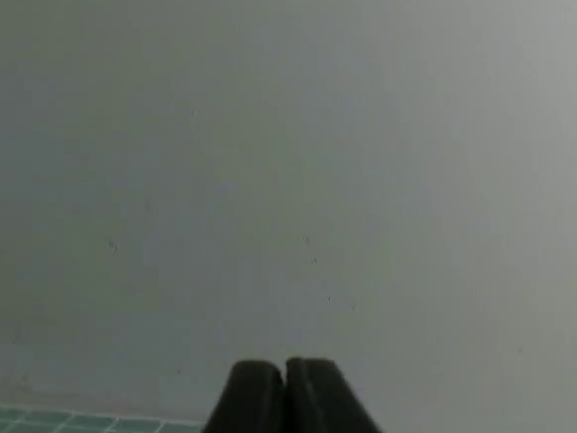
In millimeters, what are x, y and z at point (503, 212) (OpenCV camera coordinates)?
(184, -4, 777)

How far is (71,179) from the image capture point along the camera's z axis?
865mm

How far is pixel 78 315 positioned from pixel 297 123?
0.303 m

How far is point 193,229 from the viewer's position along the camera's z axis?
0.847 metres

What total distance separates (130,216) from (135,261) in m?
0.045

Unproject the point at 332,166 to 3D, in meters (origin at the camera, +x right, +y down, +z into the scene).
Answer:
(0.039, -0.045, 0.801)

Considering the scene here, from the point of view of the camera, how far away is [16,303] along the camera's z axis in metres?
0.912

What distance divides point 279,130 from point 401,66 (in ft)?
0.403

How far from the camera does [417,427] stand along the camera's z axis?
84.0 centimetres

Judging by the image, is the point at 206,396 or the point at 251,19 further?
the point at 206,396

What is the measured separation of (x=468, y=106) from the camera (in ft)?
2.500

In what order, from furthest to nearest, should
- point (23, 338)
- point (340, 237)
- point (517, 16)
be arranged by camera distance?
point (23, 338)
point (340, 237)
point (517, 16)

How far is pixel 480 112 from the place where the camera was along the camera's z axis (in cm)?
76.1

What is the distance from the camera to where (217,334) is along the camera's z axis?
2.844ft

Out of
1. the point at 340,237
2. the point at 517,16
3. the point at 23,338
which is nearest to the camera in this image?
the point at 517,16

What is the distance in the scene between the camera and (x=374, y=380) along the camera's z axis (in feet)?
2.755

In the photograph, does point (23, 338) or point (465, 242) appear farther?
point (23, 338)

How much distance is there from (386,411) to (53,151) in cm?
40.2

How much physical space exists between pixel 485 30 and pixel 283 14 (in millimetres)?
172

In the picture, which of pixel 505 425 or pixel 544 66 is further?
pixel 505 425

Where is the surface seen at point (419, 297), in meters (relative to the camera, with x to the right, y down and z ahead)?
(0.117, 0.072, 0.812)

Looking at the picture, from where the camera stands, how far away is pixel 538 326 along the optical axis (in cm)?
79.4

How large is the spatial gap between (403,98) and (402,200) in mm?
90
